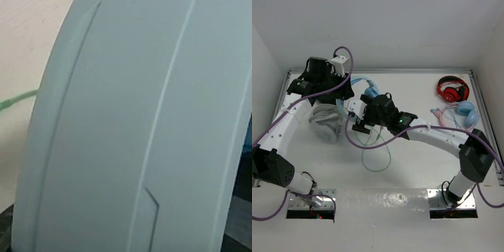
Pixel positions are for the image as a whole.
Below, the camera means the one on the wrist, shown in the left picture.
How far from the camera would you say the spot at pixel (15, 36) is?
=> about 41.2 cm
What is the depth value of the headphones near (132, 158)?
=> about 8.3 cm
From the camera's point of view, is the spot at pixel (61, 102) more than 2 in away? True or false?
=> true
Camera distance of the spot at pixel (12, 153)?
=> about 40.2 cm
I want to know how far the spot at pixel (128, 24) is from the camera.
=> about 9.2 cm
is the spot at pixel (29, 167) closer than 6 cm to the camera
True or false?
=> false
